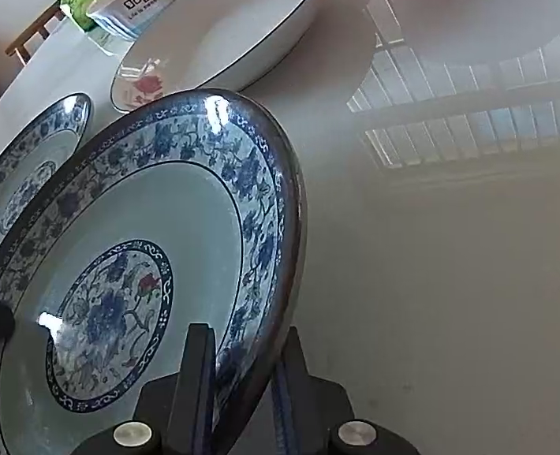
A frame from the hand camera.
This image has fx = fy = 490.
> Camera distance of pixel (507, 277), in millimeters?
129 millimeters
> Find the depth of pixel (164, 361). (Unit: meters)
0.149 meters
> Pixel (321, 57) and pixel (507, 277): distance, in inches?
6.2 inches
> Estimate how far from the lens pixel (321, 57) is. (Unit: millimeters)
242 millimeters
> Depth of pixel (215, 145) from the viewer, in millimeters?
177 millimeters
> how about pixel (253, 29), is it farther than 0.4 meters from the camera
no
